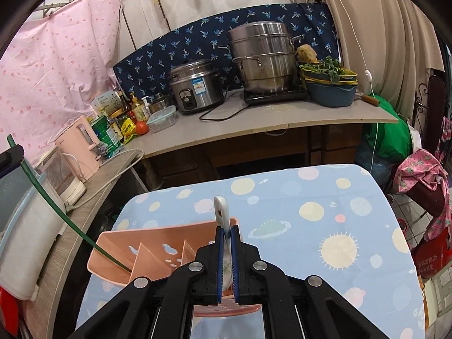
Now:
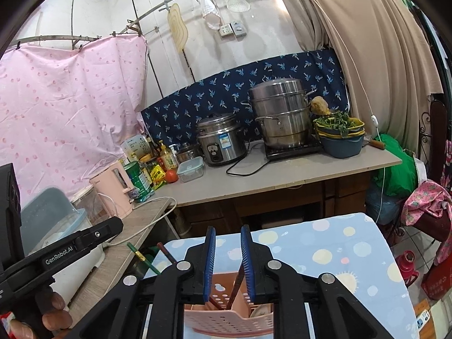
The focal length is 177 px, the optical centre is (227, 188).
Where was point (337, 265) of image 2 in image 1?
[331, 224]
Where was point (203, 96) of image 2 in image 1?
[178, 45]
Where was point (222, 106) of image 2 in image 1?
[198, 54]
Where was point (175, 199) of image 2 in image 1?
[143, 150]
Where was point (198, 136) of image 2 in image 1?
[171, 83]
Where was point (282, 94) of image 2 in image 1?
[263, 34]
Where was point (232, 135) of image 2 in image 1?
[208, 80]
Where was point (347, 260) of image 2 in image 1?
[343, 218]
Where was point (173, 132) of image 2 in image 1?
[146, 84]
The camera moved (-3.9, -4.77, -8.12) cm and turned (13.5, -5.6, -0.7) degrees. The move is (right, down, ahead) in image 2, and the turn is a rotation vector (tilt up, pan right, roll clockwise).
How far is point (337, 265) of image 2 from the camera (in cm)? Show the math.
In image 1: (331, 224)
Lens distortion: too large to triangulate
Depth by eye ~ 30.1 cm
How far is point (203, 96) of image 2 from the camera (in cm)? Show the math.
In image 1: (178, 45)
Lens distortion: too large to triangulate
Depth by eye ~ 103.4 cm
